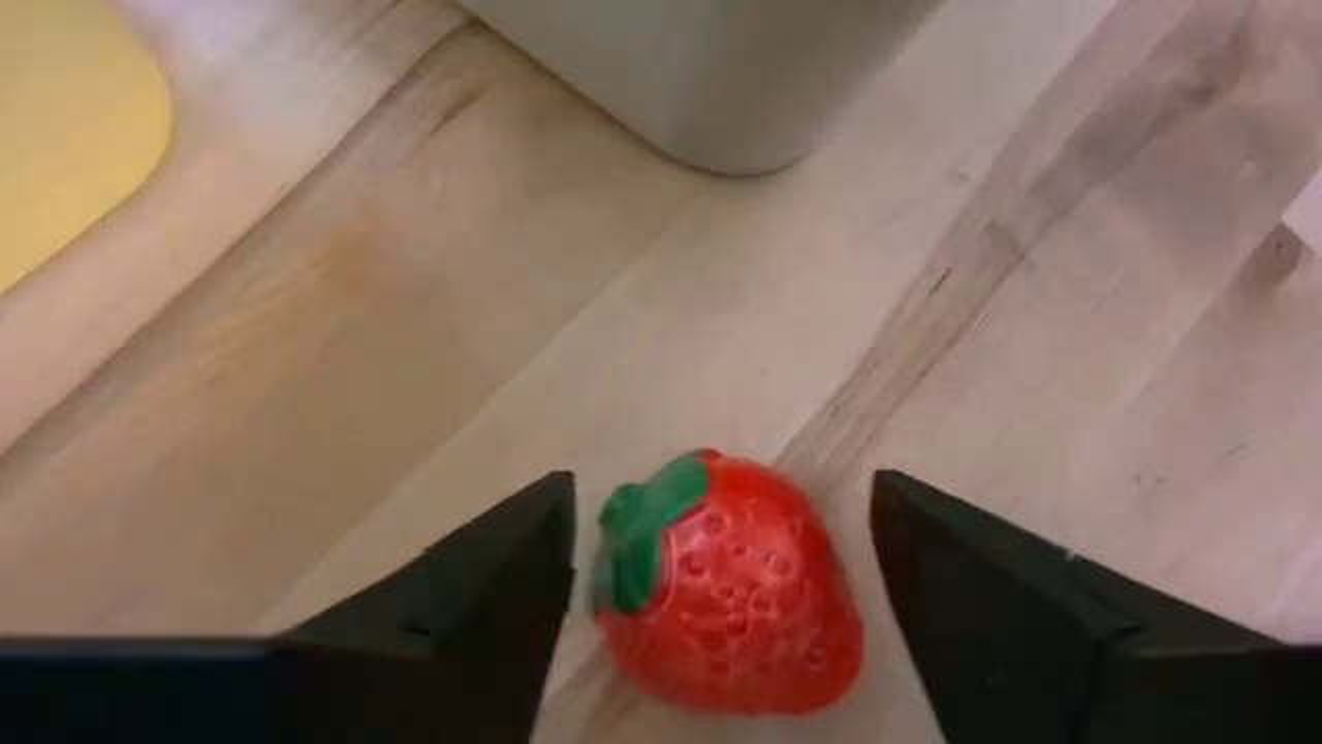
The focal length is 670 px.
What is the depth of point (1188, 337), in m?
0.133
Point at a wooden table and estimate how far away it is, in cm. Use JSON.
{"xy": [374, 352], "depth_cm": 11.7}
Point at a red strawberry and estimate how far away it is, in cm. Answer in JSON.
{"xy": [724, 590], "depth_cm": 8.8}
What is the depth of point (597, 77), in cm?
11.6
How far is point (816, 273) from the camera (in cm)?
12.7
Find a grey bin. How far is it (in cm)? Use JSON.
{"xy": [713, 73], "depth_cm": 9.8}
